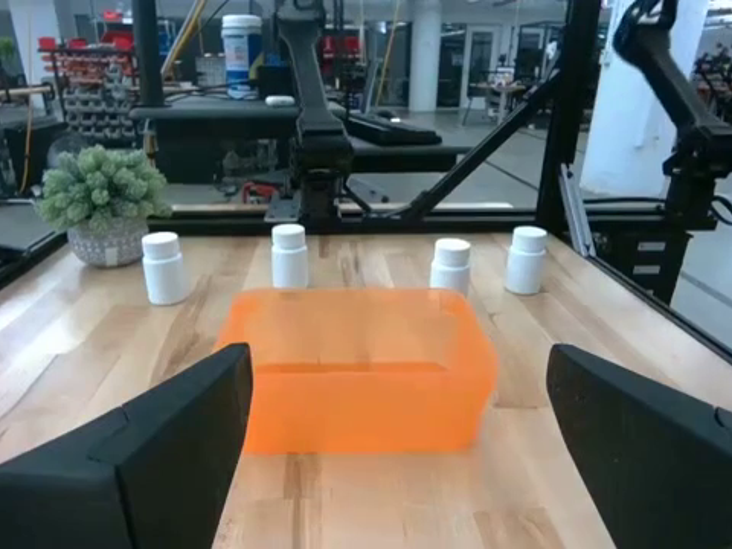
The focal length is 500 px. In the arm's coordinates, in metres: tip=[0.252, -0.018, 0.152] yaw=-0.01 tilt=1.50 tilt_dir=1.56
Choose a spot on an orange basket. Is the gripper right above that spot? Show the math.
Orange basket: pixel (375, 357)
Where the gripper would land: below the picture
Error right in the picture ~ 0.008 m
Error up in the picture ~ 0.289 m
Picture right, in the arm's axes = (cos(yaw), sin(yaw)) = (cos(-0.01), sin(-0.01)) = (1.000, -0.010)
Picture up, in the arm's axes = (-sin(yaw), cos(yaw)) = (0.010, 1.000)
Move = error right * picture right + error up * picture up = 0.008 * (1.000, -0.010) + 0.289 * (0.010, 1.000) = (0.011, 0.289) m
Target = tip + move = (0.252, -0.018) + (0.011, 0.289) = (0.263, 0.271) m
Distance to move = sqrt(0.011**2 + 0.289**2) = 0.289 m
Lined up (within 0.02 m)? 0.289 >= 0.02, so no
